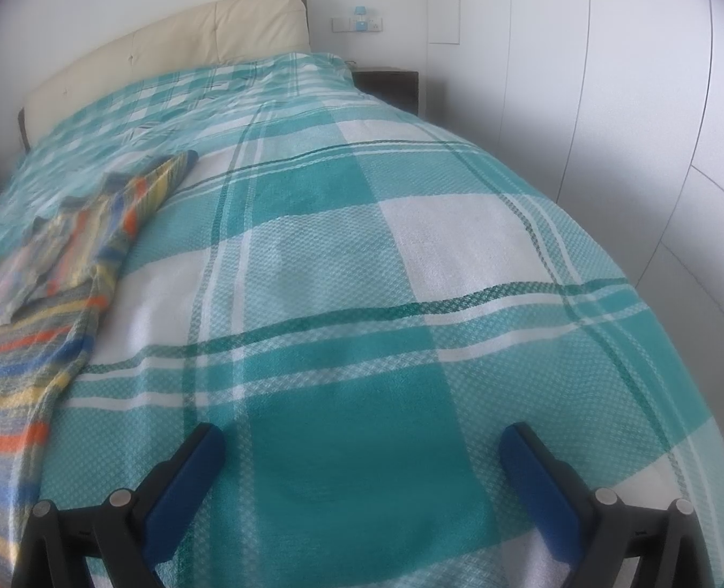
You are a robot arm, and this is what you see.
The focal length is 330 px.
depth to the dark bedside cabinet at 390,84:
126.9 cm
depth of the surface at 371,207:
18.0 cm
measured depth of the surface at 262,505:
7.8 cm
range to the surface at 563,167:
82.9 cm
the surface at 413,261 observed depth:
14.7 cm
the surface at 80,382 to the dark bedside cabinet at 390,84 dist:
154.4 cm
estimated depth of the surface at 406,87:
128.9 cm
